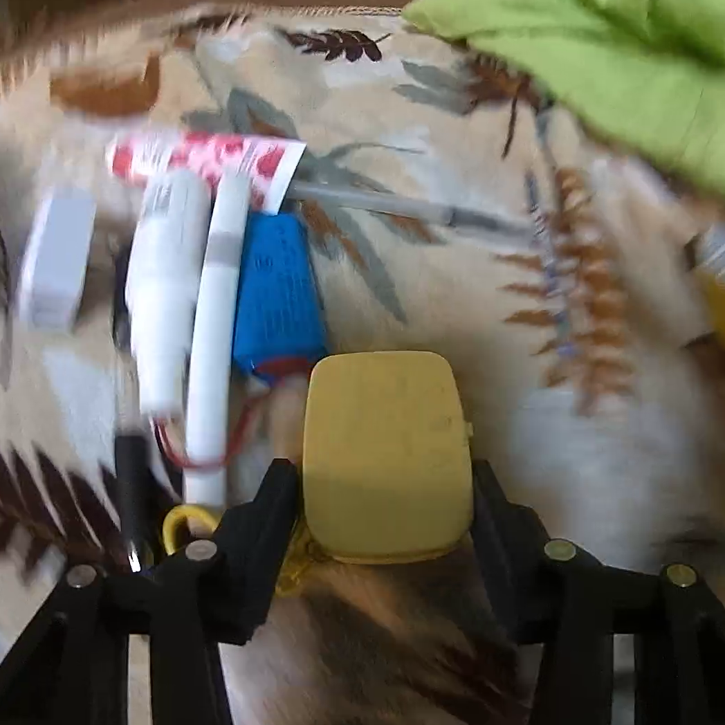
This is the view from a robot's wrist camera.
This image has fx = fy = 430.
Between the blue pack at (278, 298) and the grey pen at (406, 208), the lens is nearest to the blue pack.
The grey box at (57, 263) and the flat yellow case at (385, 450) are 119 millimeters apart.
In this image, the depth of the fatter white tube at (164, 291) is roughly 119 millimeters.
